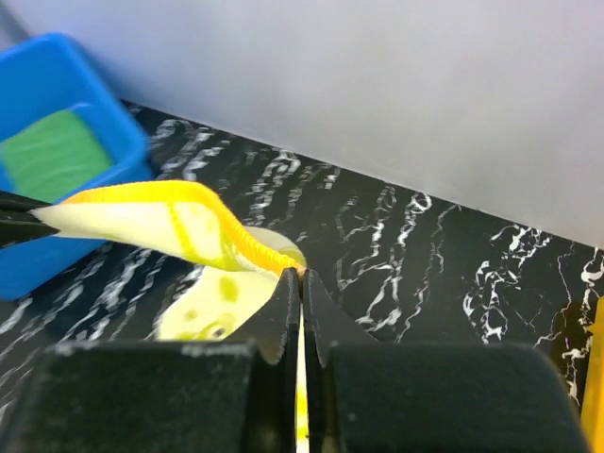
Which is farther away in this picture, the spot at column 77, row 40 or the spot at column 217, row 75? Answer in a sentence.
The spot at column 77, row 40 is more distant.
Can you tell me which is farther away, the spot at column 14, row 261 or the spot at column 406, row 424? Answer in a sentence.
I think the spot at column 14, row 261.
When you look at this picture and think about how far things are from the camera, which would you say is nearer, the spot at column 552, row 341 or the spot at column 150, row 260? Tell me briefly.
The spot at column 552, row 341, it seems.
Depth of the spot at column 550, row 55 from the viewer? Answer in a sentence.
Its depth is about 30.1 cm.
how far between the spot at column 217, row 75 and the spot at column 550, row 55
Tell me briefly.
Best guess: 40.4 cm.
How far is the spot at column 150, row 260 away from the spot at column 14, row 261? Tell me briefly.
15.3 cm or so.
